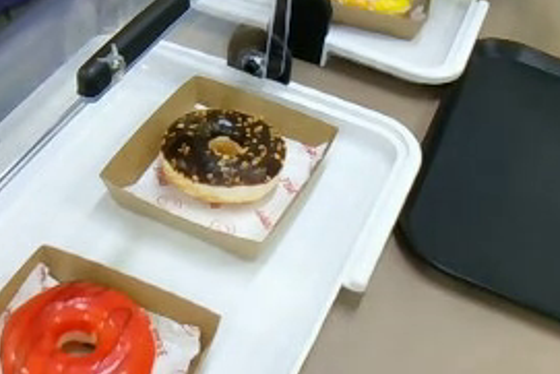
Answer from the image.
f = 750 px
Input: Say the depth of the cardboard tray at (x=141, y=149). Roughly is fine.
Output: roughly 551 mm
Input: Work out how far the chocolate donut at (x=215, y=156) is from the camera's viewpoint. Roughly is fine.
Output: roughly 551 mm
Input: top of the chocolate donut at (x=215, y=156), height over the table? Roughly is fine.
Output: roughly 37 mm
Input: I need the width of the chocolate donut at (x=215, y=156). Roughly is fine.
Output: roughly 93 mm
